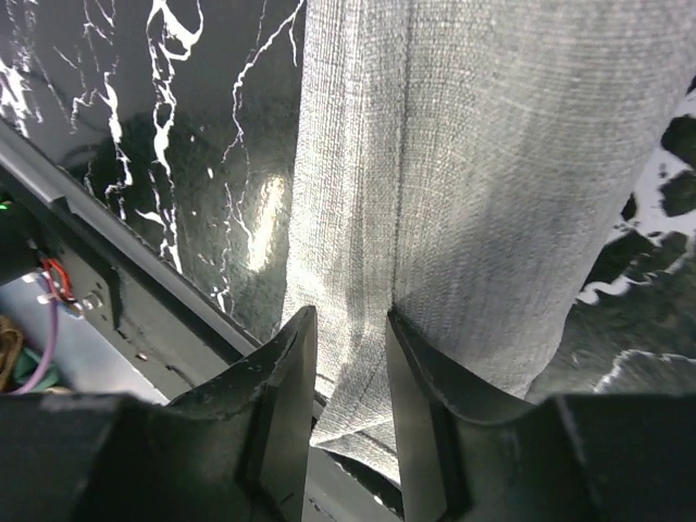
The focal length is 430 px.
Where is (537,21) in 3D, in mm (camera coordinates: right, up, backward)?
(38, 50, -87)

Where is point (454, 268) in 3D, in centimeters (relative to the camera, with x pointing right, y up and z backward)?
(3.0, -0.1, -12.4)

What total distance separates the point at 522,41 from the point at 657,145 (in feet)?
0.120

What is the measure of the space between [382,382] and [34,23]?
0.228 meters

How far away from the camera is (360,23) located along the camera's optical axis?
0.107 meters

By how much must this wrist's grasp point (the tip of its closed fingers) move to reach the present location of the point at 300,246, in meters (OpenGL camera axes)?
(-0.017, 0.027, -0.009)

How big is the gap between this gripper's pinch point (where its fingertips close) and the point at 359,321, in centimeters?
0.9

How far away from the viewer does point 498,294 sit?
12.0 cm

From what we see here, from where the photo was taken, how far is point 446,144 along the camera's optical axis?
0.112 metres

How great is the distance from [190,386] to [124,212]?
5.33 inches

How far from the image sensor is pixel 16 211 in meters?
0.297

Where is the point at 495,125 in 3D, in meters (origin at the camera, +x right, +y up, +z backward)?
(0.034, 0.034, -0.102)

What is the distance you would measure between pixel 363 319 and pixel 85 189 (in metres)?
0.210

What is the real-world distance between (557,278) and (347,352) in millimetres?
84

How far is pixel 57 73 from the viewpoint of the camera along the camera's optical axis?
0.208m

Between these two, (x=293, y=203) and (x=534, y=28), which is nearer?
(x=534, y=28)

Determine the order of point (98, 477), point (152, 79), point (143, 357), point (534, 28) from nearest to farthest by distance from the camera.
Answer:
point (98, 477)
point (534, 28)
point (152, 79)
point (143, 357)

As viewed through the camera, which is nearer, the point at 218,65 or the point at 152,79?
the point at 218,65

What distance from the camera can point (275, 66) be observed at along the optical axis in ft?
0.441

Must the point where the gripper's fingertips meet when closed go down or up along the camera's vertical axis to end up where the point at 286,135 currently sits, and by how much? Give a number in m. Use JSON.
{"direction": "up", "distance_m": 0.064}

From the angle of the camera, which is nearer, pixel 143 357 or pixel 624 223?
pixel 624 223

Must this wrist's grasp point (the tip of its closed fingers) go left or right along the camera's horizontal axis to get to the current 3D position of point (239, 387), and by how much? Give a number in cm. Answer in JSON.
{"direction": "left", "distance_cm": 2.0}

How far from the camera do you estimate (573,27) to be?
0.084 metres

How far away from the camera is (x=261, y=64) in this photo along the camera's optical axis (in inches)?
5.40

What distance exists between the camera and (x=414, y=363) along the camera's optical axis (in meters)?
0.096

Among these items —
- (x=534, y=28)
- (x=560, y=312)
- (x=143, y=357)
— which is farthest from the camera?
(x=143, y=357)
